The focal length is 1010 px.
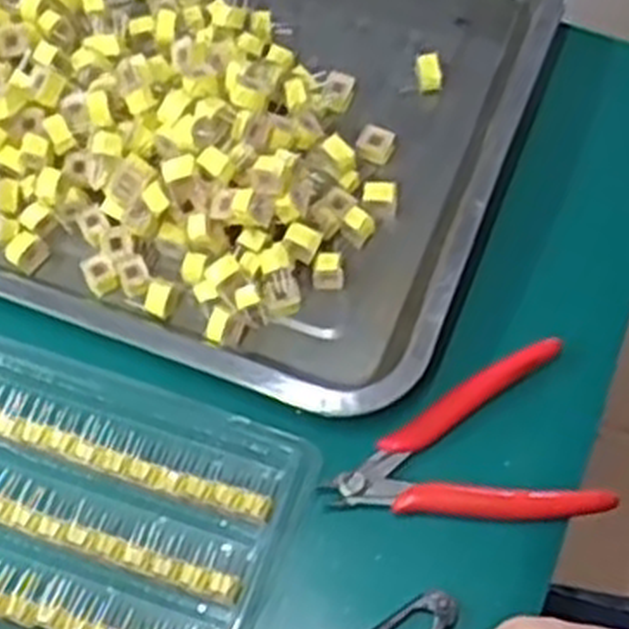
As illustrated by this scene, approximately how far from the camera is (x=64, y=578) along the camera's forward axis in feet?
1.416

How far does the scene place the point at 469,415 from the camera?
461mm

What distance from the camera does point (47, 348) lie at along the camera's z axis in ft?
1.561

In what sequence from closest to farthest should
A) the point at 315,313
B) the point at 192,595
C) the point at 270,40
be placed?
the point at 192,595
the point at 315,313
the point at 270,40

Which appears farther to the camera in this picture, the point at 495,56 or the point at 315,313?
the point at 495,56

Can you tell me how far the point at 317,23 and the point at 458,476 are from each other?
0.250 m

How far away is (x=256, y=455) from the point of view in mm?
449

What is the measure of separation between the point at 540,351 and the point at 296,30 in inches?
8.47

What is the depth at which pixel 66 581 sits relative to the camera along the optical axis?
0.431 m

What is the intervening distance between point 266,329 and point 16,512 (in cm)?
14.1

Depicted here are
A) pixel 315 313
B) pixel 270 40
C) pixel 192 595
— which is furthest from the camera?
pixel 270 40

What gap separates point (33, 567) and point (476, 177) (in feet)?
0.890

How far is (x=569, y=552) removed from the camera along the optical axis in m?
1.256

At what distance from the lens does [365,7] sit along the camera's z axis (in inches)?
21.64

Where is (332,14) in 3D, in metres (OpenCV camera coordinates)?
(0.009, -0.154, 0.546)

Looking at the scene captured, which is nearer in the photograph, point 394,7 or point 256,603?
point 256,603

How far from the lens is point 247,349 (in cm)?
47.5

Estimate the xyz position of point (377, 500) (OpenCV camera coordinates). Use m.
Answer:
(0.028, 0.082, 0.439)

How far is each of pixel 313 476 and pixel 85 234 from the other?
165 mm

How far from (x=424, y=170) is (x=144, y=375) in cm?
18.7

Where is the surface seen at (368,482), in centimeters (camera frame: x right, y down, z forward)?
(2.4, 7.4, 43.9)

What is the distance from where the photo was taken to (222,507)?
1.422 ft

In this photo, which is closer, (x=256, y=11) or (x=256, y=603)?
(x=256, y=603)
